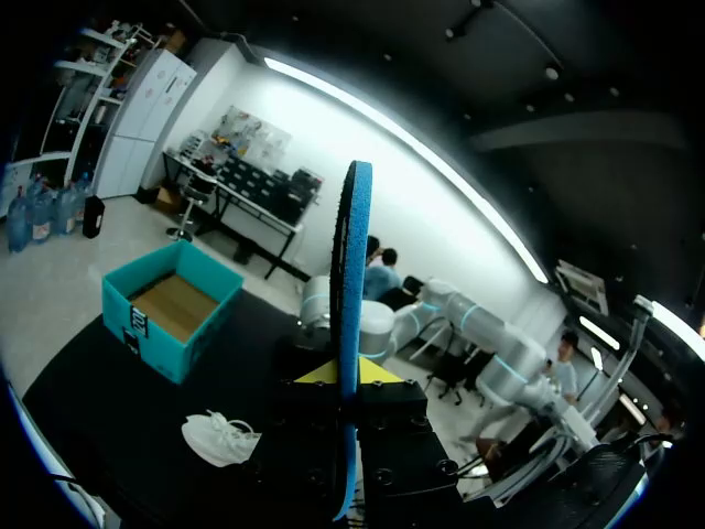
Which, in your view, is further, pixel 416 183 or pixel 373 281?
pixel 416 183

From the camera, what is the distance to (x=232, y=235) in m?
3.04

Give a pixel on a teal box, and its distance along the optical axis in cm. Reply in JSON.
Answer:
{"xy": [171, 303], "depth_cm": 57.6}

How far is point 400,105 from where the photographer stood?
243.4 centimetres

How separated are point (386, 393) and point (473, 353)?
404.3 cm

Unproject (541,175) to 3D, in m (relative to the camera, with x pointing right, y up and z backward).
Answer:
(2.669, 1.342, -2.281)

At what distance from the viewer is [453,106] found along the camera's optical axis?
2.31 m

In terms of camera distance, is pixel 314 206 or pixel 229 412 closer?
pixel 229 412

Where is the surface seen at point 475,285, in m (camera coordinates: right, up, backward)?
(2.136, -0.270, -3.667)

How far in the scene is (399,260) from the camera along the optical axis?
3397 millimetres

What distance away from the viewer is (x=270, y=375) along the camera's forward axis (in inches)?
25.18

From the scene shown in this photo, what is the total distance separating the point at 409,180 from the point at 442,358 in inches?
124.01

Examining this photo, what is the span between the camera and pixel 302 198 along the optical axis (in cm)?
264.3

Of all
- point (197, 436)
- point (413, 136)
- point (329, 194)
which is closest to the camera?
point (197, 436)

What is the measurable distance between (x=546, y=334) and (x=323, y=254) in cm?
479.8

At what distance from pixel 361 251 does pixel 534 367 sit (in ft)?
1.86

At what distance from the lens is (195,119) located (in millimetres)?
2307

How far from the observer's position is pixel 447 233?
3352 mm
